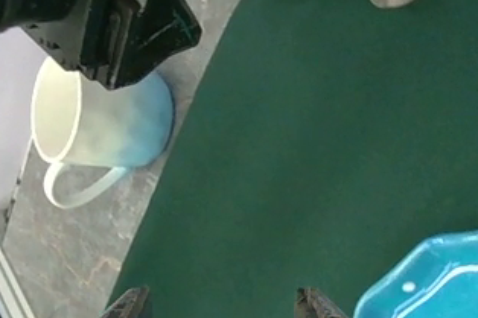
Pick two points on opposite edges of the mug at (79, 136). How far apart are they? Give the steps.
Actual size ≈ 10.8 cm
Edges: (33, 131), (164, 147)
Apparent size = √((164 − 33)² + (147 − 131)²) = 132 px
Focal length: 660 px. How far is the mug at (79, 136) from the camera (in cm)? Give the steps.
Depth = focal length × actual size ÷ apparent size = 660 × 10.8 ÷ 132 = 54.0 cm
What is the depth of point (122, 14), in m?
0.322
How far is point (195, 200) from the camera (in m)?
0.501
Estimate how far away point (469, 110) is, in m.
0.334
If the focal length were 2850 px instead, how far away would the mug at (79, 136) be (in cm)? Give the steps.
Depth = focal length × actual size ÷ apparent size = 2850 × 10.8 ÷ 132 = 233.2 cm
